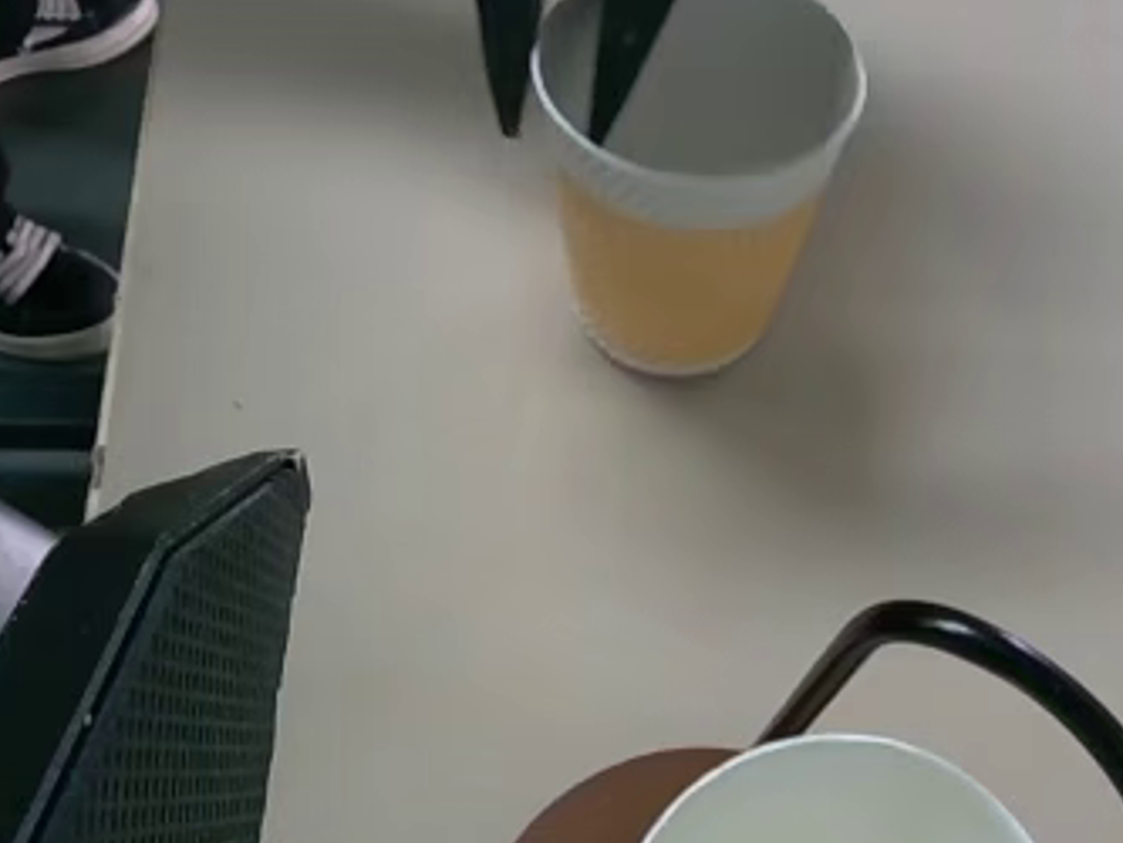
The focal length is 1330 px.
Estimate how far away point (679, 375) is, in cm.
35.1
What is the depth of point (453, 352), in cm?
35.4
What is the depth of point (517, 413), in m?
0.346
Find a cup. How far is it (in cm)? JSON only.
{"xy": [689, 210], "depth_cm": 28.7}
